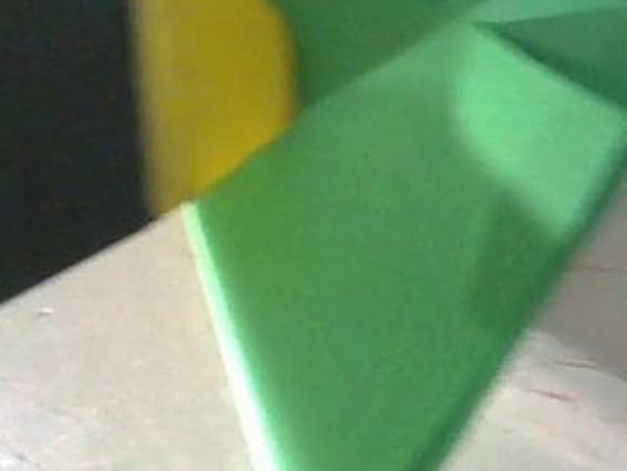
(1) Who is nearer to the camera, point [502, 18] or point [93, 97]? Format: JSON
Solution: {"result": "point [93, 97]"}
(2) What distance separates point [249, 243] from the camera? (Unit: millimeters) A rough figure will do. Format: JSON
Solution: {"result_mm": 137}
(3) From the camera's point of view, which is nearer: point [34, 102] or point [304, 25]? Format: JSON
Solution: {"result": "point [34, 102]"}
